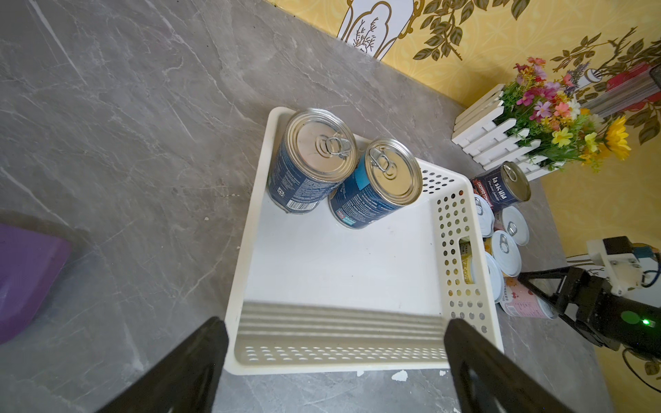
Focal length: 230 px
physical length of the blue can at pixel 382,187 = 0.129 m
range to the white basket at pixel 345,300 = 0.319 m
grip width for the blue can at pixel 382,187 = 0.068 m
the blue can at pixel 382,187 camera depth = 0.270 m
